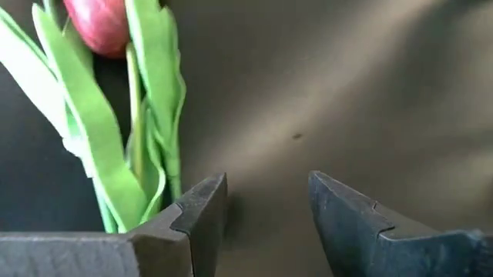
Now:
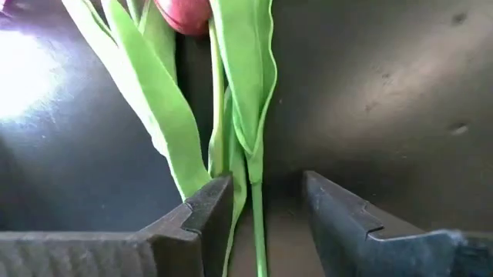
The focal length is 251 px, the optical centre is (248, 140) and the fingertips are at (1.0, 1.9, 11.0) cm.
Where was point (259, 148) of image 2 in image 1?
[176, 147]
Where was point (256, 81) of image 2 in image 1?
[170, 91]
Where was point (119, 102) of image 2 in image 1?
[22, 106]
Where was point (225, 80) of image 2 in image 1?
[142, 91]
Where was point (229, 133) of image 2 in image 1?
[146, 135]
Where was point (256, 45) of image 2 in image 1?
[169, 66]
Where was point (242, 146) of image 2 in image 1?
[160, 144]
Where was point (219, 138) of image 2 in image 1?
[137, 138]
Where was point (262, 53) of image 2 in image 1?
[173, 73]
